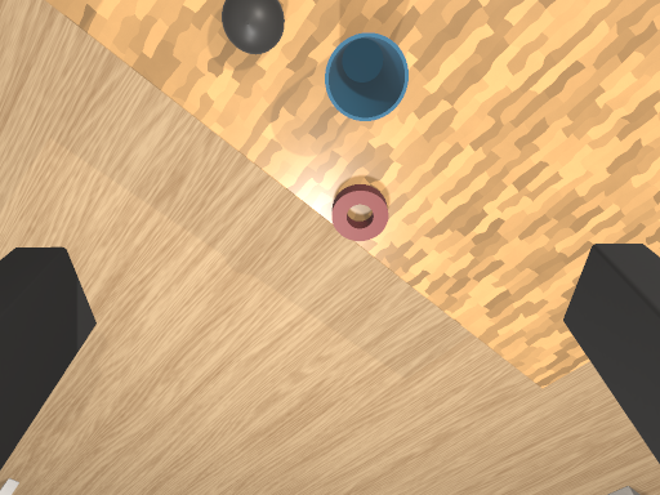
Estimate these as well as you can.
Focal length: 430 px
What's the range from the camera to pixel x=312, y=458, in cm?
179.3 cm from the camera.
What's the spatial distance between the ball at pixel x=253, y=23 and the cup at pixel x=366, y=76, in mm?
Best guess: 125 mm.
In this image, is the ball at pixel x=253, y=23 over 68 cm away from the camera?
No.
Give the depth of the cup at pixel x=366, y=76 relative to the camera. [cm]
The camera is 43.7 cm from the cup at pixel x=366, y=76.
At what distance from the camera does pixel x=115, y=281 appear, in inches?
Its depth is about 52.9 in.
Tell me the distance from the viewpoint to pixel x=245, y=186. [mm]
Looks like 1161 mm.
